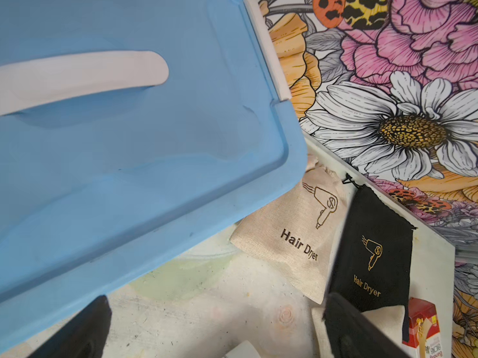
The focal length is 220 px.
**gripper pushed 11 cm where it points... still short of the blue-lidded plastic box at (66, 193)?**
no

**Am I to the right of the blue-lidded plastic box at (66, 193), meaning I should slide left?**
yes

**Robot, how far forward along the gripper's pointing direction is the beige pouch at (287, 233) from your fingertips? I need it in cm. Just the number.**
19.7

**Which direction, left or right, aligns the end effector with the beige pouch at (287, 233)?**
right

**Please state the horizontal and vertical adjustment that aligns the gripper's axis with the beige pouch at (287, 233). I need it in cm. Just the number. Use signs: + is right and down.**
(9.9, 12.0)

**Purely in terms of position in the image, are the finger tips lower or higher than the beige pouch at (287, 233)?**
lower

